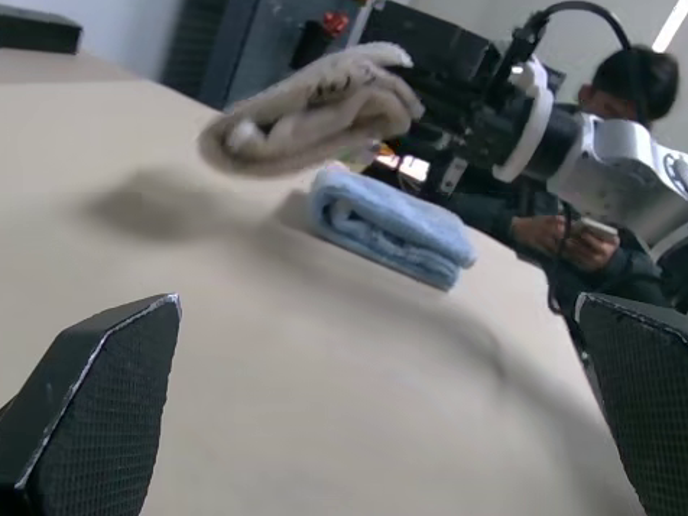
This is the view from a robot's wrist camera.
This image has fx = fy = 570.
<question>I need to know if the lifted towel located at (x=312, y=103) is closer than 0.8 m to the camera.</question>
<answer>yes</answer>
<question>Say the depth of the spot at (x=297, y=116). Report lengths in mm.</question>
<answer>355 mm</answer>
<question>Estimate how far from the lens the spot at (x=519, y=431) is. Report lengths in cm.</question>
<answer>33.6 cm</answer>
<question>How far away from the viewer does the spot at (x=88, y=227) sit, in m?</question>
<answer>0.344 m</answer>
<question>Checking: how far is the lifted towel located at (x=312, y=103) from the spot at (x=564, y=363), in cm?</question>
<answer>29.1 cm</answer>
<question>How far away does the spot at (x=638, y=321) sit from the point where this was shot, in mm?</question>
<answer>85 mm</answer>
